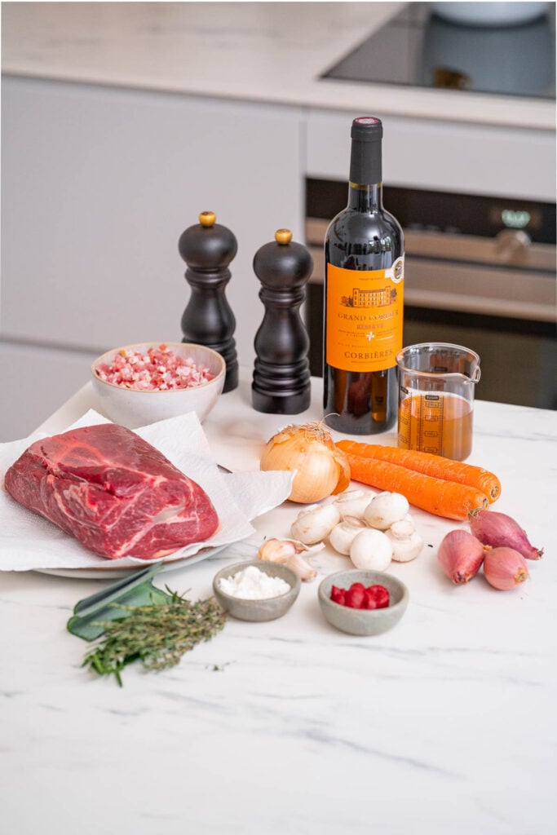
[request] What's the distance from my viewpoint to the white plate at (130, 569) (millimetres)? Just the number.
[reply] 1274
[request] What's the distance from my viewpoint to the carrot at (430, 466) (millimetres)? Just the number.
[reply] 1416
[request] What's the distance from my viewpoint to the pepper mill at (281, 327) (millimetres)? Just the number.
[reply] 1540
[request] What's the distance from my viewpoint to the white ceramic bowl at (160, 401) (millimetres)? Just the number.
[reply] 1465
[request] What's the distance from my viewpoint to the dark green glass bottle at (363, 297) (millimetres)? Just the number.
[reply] 1443
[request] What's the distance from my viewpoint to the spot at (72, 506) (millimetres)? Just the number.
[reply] 1287
